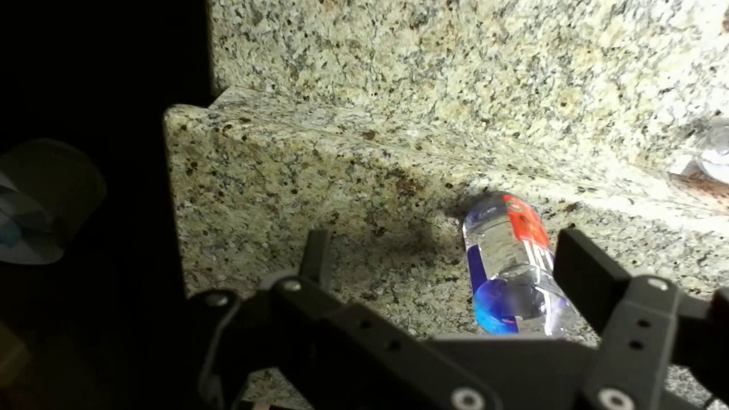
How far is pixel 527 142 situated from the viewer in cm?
49.6

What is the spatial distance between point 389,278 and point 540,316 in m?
0.212

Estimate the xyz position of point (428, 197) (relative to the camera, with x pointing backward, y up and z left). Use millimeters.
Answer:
(-414, 9, -60)

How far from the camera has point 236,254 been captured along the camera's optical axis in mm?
485

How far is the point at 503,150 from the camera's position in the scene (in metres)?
0.473

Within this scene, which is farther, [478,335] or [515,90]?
[478,335]

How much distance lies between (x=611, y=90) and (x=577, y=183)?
0.119 meters

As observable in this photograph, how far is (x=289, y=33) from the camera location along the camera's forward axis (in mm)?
447

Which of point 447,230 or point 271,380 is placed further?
point 271,380

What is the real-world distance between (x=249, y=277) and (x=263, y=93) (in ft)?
0.718

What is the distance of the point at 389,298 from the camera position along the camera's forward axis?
505 mm

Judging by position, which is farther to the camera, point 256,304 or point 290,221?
point 290,221

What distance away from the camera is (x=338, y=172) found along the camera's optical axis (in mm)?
407

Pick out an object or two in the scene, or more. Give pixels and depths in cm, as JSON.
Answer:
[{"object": "bottle", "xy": [500, 257], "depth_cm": 33.1}]

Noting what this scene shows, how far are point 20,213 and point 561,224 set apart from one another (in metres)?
1.743

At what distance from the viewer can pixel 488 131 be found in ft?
1.613

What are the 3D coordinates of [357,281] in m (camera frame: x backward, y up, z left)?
(-0.492, -0.089, 0.011)

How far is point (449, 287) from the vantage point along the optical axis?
485 mm
